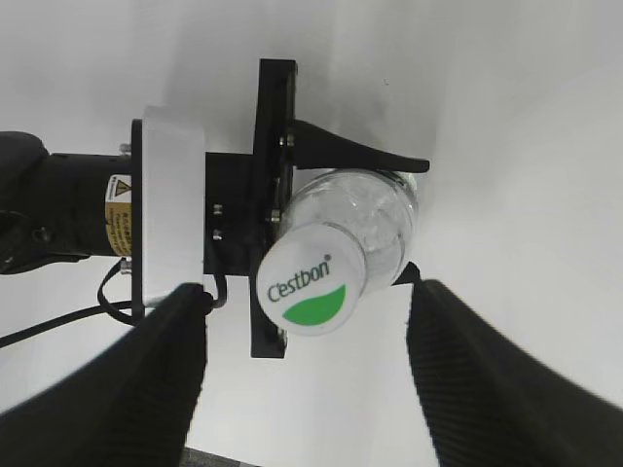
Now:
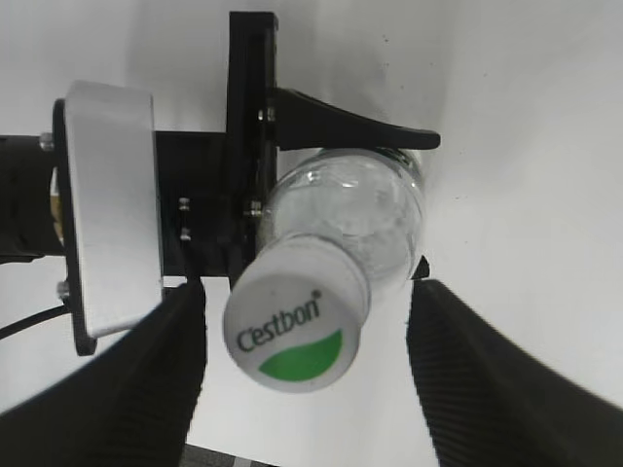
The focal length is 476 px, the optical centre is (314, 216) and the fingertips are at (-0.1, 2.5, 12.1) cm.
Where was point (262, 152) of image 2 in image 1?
[282, 170]
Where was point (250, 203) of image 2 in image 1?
[271, 211]
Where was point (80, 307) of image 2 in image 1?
[140, 280]
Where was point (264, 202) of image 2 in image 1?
[282, 210]
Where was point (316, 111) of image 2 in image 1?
[328, 139]
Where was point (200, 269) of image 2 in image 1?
[225, 268]
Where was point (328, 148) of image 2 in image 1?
[337, 168]
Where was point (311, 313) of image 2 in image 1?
[323, 271]
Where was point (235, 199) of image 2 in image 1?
[258, 208]
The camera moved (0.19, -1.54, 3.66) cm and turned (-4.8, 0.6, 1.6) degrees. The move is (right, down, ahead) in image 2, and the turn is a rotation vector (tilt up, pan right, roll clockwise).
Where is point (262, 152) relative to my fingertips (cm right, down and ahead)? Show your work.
Match in image 1: (282, 170)
Lens distortion: small
Without the rotation = (282, 170) rotated by (4.8, -0.6, -1.6) degrees = (275, 130)
Parallax in y = 130 - 152 = -22 px
Pixels from centre = 130 - 216 = -86 px
Depth = (focal length × move down - pixels from centre × move ahead) / parallax = (476 × (-1.54) - (-86) × 3.66) / (-22) = (-733.04 - (-314.76)) / (-22) = -418.28 / (-22) = 19.0 cm
Right of the camera = (x - centre x) × depth / focal length = (262 - 314) × 19.0 / 476 = -2.1 cm
Down from the camera = (y - centre y) × depth / focal length = (152 - 216) × 19.0 / 476 = -2.6 cm
Offset = (right, down, depth) - fingertips = (-2.1, -2.6, 19.0) - (-0.1, 2.5, 12.1) = (-2.0, -5.1, 6.9) cm
Would closing now pinch that exact spot? no
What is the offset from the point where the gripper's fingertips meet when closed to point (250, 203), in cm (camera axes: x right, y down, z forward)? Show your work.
Match in image 1: (271, 211)
Lens distortion: small
Without the rotation = (271, 211) rotated by (4.8, -0.6, -1.6) degrees = (265, 172)
Parallax in y = 172 - 203 = -31 px
Pixels from centre = 172 - 216 = -44 px
Depth = (focal length × move down - pixels from centre × move ahead) / parallax = (476 × (-1.54) - (-44) × 3.66) / (-31) = (-733.04 - (-161.04)) / (-31) = -572 / (-31) = 18.5 cm
Right of the camera = (x - centre x) × depth / focal length = (250 - 314) × 18.5 / 476 = -2.5 cm
Down from the camera = (y - centre y) × depth / focal length = (203 - 216) × 18.5 / 476 = -0.5 cm
Offset = (right, down, depth) - fingertips = (-2.5, -0.5, 18.5) - (-0.1, 2.5, 12.1) = (-2.4, -3.0, 6.4) cm
Would closing now pinch that exact spot? no
